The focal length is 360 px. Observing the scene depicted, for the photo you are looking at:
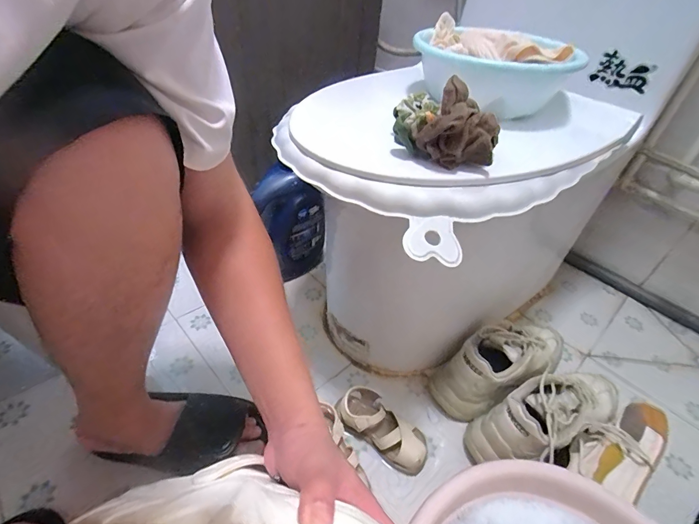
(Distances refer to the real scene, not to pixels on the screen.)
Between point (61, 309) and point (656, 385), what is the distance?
0.965 m

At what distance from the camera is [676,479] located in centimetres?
59.3

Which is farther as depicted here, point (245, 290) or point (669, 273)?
point (669, 273)

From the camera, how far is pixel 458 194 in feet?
1.214

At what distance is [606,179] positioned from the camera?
2.751 feet

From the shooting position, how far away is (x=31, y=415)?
0.565 m

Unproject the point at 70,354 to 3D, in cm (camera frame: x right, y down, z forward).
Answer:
(-24.9, 8.3, 32.4)

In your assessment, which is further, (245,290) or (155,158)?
(245,290)

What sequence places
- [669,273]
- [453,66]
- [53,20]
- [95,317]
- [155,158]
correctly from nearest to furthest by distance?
[53,20], [155,158], [95,317], [453,66], [669,273]

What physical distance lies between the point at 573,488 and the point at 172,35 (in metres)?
0.585

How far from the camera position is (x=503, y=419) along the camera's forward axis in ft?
1.770

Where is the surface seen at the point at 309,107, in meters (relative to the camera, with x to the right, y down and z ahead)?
(-0.080, -0.309, 0.731)

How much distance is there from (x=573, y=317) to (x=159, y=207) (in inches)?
35.89

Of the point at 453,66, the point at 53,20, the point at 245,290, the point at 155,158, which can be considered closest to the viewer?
the point at 53,20

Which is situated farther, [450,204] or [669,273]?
[669,273]

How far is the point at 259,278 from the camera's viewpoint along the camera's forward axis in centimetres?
35.8

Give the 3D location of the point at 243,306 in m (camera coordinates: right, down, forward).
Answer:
(-0.101, 0.043, 0.347)

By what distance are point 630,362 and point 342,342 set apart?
1.965 ft

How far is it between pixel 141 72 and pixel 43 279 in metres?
0.155

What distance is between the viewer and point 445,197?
1.219 ft

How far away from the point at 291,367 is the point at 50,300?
19.2 centimetres

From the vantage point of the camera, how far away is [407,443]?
54.8 centimetres

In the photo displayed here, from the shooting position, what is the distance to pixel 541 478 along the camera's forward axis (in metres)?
0.430
